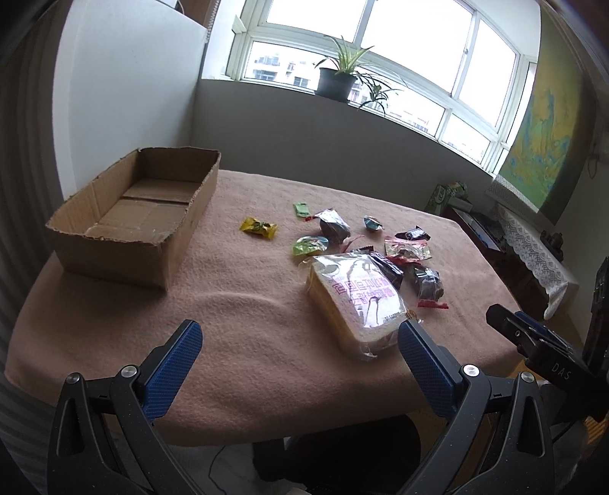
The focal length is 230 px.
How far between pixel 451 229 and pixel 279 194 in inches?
17.91

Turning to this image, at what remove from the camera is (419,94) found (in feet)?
4.263

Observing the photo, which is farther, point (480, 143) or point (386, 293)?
point (480, 143)

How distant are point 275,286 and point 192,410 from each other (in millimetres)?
149

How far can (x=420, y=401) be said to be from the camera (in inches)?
7.56

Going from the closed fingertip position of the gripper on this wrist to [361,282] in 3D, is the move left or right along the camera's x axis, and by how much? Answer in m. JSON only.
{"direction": "right", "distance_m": 0.061}

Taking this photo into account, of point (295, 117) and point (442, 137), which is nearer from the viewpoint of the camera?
point (295, 117)

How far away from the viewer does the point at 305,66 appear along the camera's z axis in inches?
46.66

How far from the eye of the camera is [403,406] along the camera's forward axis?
0.605 ft

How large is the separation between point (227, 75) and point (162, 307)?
1.498 m

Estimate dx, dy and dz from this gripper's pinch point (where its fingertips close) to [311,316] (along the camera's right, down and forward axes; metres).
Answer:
(0.012, 0.028, 0.094)

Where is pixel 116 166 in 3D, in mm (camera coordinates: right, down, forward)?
(-284, -132, 260)

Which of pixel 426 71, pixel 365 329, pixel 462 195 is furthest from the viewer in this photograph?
pixel 426 71

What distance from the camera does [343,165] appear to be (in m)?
0.884

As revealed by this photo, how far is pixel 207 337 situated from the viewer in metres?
0.179

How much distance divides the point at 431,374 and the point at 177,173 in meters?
0.436

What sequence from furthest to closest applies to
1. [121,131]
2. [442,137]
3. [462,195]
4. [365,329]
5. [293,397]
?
[442,137] → [462,195] → [121,131] → [365,329] → [293,397]

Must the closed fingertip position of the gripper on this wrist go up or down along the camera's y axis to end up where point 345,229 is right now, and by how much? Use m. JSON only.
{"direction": "up", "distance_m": 0.068}

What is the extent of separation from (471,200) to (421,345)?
1.358 metres

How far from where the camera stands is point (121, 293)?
18.0 centimetres

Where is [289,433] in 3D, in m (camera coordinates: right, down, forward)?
(-0.008, 0.148, 0.150)

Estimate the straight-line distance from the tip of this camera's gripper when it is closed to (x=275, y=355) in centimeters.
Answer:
7.7

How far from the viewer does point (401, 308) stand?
21.3 centimetres

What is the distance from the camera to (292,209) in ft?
1.255

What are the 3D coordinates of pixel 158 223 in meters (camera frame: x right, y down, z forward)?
(-0.188, -0.039, 0.269)

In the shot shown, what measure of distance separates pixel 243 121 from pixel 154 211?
2.004 feet

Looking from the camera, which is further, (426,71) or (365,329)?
(426,71)
